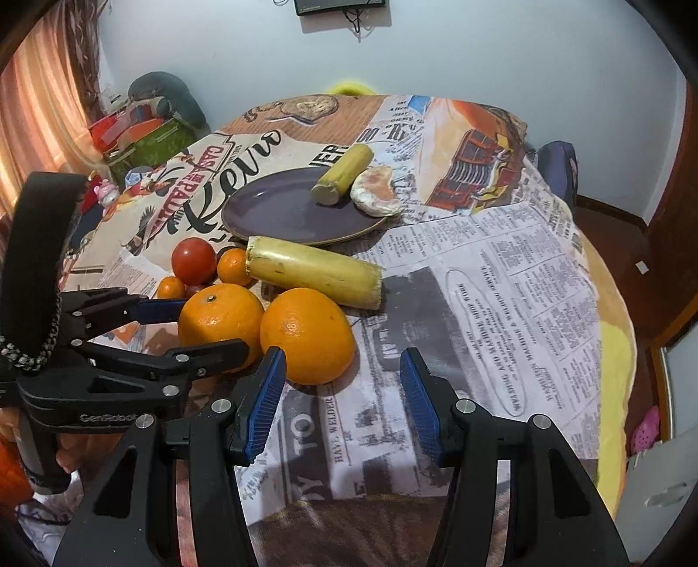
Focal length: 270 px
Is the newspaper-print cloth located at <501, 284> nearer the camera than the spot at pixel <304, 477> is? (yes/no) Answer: no
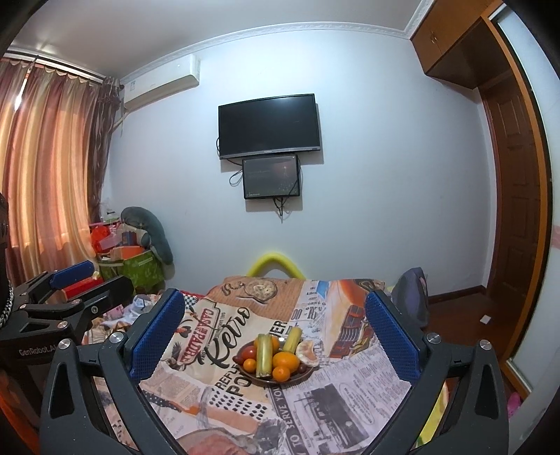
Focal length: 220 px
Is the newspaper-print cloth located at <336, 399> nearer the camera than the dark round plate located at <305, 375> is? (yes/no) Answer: yes
